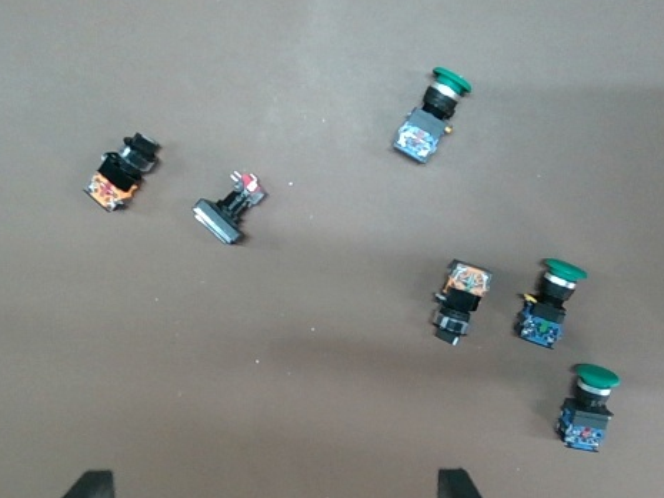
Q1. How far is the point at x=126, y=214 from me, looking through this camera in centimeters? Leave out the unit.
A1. 55.2

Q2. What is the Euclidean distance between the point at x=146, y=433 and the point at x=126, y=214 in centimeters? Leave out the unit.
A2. 23.9

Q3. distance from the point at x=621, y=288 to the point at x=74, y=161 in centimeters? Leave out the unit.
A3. 54.9

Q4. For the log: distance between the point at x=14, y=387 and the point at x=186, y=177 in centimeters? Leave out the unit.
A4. 30.8

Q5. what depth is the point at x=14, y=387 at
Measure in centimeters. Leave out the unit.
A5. 58.7

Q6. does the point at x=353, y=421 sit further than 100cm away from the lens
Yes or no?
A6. No.

